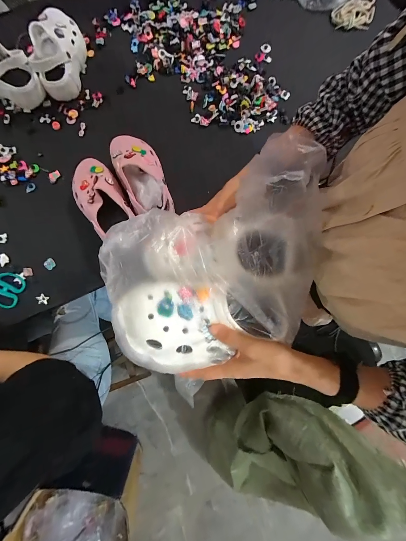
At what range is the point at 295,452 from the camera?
596 millimetres

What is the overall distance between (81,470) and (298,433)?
71.1 cm

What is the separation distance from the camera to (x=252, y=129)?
64.8 cm

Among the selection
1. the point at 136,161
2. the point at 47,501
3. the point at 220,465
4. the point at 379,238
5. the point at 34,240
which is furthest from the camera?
the point at 220,465

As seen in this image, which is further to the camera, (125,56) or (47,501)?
(47,501)

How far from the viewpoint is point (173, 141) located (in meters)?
0.67

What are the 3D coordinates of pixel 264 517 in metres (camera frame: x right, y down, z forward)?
(0.291, 1.174, 1.133)

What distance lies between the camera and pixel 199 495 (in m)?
1.14

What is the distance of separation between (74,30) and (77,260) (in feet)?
2.18

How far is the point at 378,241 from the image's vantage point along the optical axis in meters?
0.23

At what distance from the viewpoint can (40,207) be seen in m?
0.62

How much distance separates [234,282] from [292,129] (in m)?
0.27

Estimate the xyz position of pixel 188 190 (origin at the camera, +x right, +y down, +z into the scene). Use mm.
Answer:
(-46, -254, 726)

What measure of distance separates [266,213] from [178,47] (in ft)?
2.32

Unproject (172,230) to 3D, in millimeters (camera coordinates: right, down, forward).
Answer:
(-41, -55, 311)

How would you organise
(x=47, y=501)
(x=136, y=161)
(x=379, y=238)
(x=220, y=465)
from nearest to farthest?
(x=379, y=238)
(x=136, y=161)
(x=47, y=501)
(x=220, y=465)

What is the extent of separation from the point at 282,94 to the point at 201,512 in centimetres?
175.0

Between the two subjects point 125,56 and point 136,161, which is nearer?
point 136,161

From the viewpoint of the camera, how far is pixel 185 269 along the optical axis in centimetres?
34.7

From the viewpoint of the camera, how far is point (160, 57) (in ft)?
2.23

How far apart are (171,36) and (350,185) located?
80.3 centimetres

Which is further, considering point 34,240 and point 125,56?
point 125,56

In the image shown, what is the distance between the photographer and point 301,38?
0.70m
